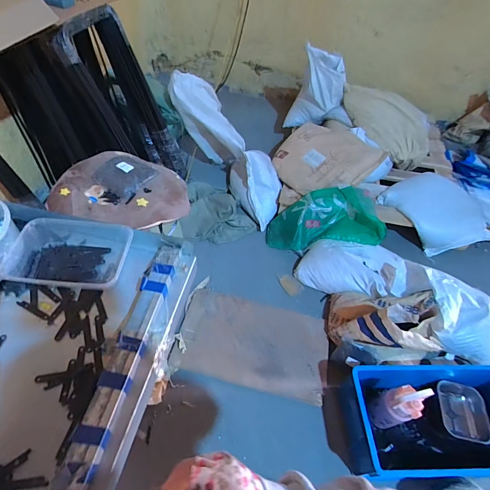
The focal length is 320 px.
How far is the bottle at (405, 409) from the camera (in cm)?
102.3
